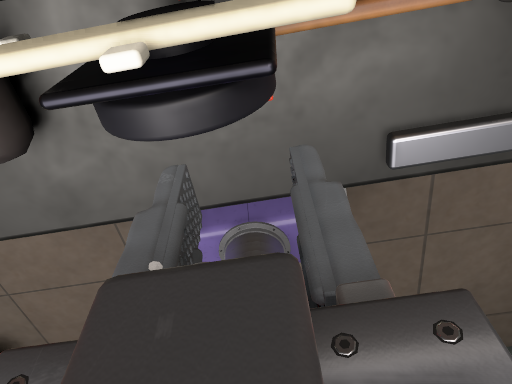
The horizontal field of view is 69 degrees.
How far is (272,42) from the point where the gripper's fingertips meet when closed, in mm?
73

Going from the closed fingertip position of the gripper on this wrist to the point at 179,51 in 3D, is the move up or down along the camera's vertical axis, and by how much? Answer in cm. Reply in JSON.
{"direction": "up", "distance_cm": 6.6}

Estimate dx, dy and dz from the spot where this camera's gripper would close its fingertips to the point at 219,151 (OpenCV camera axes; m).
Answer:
(-0.033, -0.039, 0.231)

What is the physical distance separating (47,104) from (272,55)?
0.103 metres

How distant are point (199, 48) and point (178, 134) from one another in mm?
48

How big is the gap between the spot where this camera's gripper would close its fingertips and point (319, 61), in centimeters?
22.5

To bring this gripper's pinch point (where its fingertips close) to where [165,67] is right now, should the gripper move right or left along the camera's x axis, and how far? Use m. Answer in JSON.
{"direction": "left", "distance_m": 0.036}

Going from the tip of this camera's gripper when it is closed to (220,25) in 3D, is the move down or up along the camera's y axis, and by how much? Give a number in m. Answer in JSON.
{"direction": "up", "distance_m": 0.052}

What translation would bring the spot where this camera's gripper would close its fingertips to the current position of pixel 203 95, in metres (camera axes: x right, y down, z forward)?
(-0.019, -0.041, 0.013)

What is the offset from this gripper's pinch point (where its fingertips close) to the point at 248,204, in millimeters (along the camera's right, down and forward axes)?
(-15, 38, 861)

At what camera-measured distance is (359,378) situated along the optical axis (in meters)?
0.060

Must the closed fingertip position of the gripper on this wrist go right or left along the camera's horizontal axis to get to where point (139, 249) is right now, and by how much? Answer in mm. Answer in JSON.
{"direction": "left", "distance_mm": 29}

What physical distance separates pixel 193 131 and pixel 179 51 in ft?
0.140

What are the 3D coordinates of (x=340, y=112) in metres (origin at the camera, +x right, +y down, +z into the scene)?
(0.084, -0.079, 0.369)

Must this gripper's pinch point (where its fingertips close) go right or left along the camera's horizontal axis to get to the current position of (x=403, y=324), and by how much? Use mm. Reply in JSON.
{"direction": "right", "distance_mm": 32}

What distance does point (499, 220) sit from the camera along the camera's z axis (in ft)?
4.868

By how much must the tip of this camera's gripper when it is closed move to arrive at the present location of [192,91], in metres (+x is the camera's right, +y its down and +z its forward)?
(-0.024, -0.043, 0.015)

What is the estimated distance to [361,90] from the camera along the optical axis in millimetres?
357

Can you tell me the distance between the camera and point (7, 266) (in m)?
1.535

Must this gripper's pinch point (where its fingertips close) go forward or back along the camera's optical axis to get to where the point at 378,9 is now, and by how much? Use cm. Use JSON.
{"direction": "forward", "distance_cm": 14.4}
